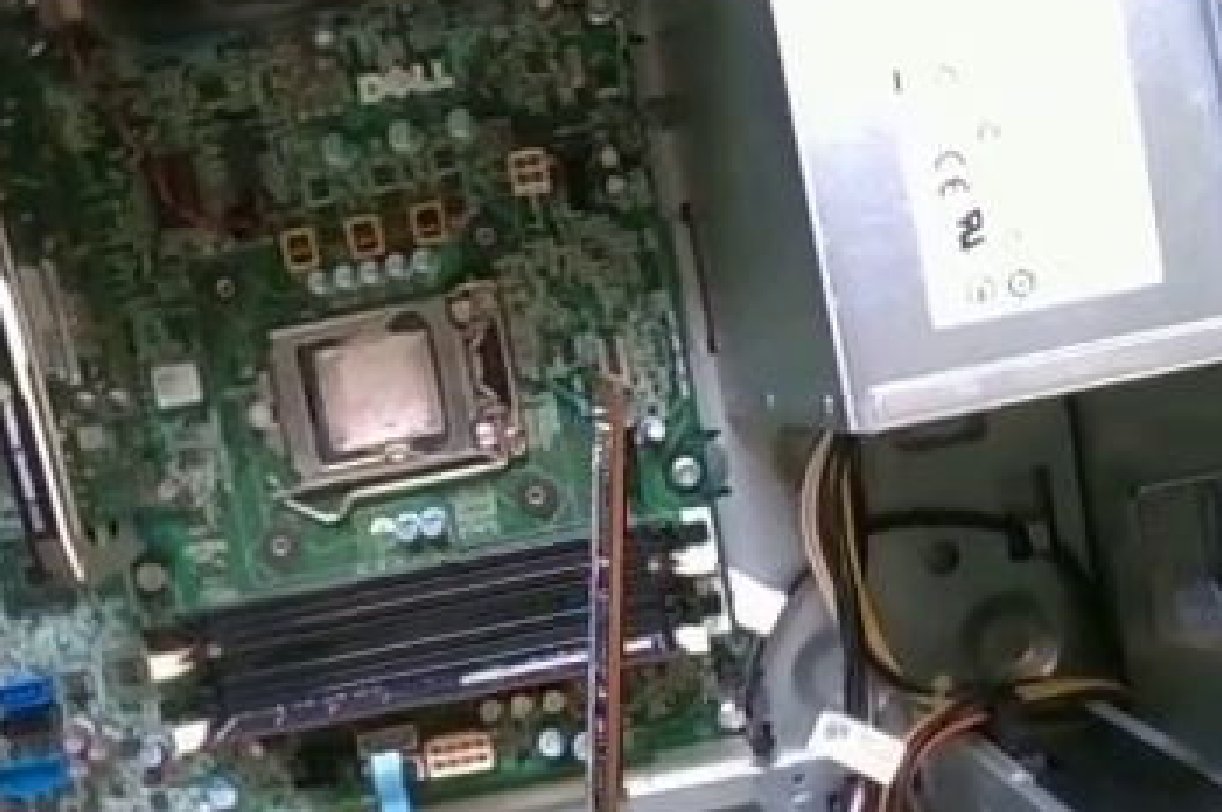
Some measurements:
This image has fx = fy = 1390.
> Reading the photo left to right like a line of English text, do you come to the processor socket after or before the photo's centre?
before
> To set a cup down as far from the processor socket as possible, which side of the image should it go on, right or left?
right
